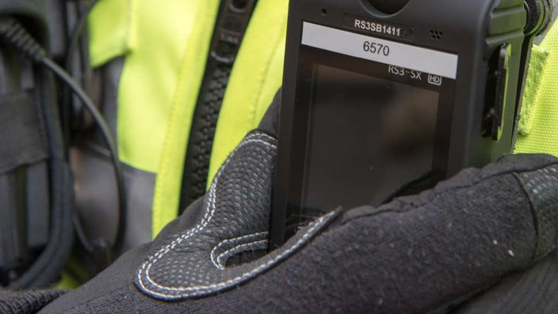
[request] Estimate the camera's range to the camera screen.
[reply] I'd say 0.422 metres.
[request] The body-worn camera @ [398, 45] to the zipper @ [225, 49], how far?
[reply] Approximately 0.135 metres.
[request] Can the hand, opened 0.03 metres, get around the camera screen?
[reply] no
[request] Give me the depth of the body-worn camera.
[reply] The camera is 0.406 metres from the body-worn camera.
